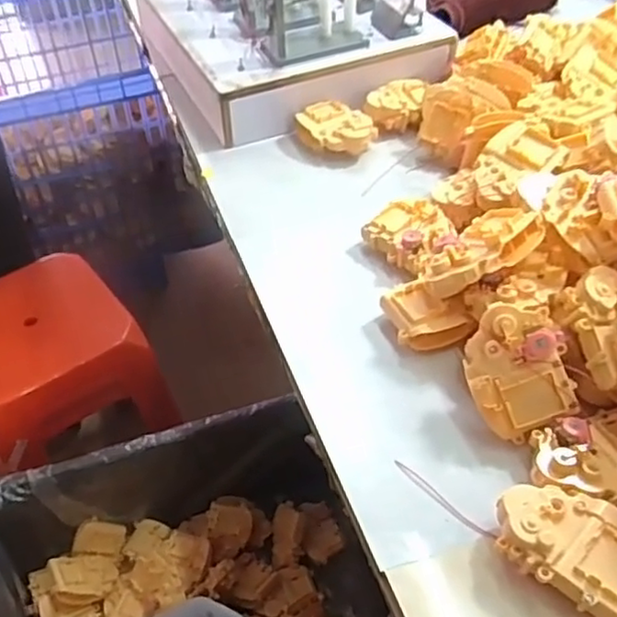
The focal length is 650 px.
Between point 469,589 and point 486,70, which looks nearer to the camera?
point 469,589

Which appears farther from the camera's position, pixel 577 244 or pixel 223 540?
pixel 223 540

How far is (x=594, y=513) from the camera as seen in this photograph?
43.3 centimetres

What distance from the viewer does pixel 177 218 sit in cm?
142.8

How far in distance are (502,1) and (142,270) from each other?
2.825 feet

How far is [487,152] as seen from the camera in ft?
2.272

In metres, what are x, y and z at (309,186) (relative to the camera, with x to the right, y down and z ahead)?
(-0.001, -0.134, 0.787)

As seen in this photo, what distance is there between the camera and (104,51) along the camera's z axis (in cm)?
174.6

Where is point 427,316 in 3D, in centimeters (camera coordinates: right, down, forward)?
(10.1, 1.1, 57.0)

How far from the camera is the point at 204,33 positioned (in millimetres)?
905

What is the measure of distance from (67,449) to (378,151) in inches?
40.03

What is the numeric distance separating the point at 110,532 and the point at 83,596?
0.340 feet

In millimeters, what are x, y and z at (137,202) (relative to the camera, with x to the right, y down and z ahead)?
(-365, -212, 1398)

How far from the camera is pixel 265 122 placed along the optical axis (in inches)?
33.05

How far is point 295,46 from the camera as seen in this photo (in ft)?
2.730

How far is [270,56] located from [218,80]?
0.077 m

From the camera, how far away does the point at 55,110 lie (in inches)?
48.43

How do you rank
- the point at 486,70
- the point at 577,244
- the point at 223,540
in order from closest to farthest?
the point at 577,244
the point at 486,70
the point at 223,540

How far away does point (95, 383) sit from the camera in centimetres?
94.9

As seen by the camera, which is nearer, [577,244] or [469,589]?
[469,589]

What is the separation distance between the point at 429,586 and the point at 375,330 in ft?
0.844

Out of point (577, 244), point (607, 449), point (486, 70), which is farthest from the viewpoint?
point (486, 70)

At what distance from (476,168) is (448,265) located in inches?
6.83
